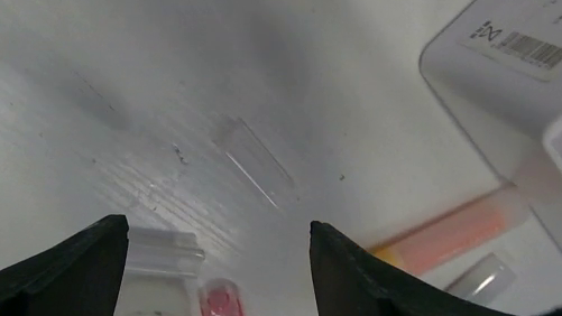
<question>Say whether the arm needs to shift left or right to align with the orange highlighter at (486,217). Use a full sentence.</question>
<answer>In the photo, the orange highlighter at (486,217) is found to the right of the gripper.</answer>
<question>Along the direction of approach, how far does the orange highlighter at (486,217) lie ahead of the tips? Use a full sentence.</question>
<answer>The forward distance from the fingertips along the tool axis to the orange highlighter at (486,217) is 46 millimeters.</answer>
